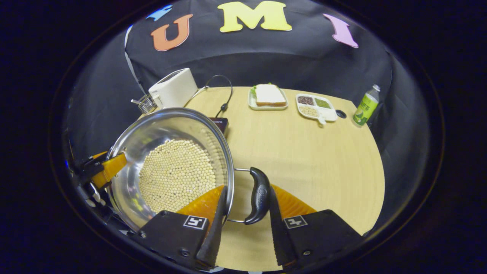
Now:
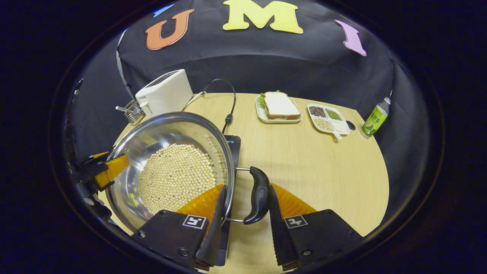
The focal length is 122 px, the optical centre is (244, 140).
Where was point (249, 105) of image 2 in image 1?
[242, 96]
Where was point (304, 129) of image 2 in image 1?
[289, 115]
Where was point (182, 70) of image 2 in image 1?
[187, 69]
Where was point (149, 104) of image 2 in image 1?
[160, 97]
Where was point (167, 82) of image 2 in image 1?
[174, 79]
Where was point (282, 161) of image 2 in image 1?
[263, 139]
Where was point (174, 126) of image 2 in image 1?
moved
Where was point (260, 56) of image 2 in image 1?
[254, 54]
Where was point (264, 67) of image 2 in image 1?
[259, 63]
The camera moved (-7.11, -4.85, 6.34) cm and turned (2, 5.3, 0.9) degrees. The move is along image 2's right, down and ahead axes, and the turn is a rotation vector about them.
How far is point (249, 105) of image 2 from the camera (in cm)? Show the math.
Match in image 1: (242, 96)
Lens distortion: too large to triangulate
Depth ≈ 43.7 cm
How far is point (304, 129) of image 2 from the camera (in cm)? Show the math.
Match in image 1: (289, 115)
Lens distortion: too large to triangulate
Depth ≈ 35.2 cm
